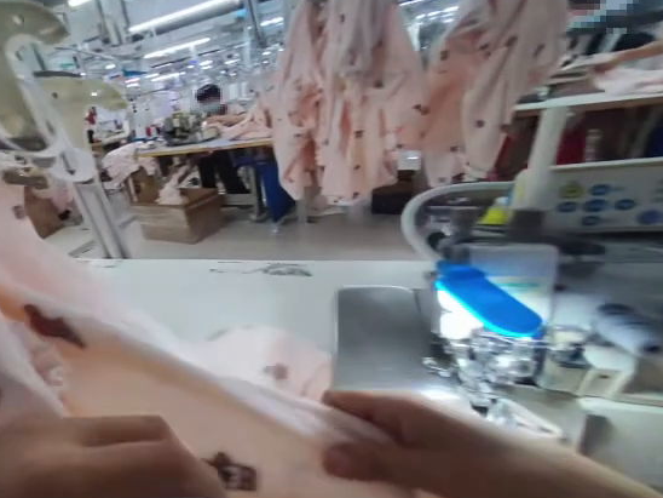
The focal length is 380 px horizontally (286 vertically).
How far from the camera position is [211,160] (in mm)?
2986

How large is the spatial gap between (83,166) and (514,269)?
1.112ft

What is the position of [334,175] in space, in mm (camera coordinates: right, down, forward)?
(7, -436, 1855)

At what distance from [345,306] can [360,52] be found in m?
1.305

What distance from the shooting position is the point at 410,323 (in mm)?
433

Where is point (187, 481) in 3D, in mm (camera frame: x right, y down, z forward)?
(-43, 99, 114)

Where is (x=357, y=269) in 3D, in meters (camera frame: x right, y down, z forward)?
(0.041, 0.050, 0.759)

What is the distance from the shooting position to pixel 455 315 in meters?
0.327

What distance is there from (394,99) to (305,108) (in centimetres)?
40.1

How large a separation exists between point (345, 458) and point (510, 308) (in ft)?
0.491

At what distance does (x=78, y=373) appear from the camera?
0.601 ft

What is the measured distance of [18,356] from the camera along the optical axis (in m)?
0.145

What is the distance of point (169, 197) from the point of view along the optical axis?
7.959ft

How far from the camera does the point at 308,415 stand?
0.222 metres

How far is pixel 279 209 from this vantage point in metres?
2.652

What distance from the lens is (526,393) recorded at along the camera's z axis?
0.359 m
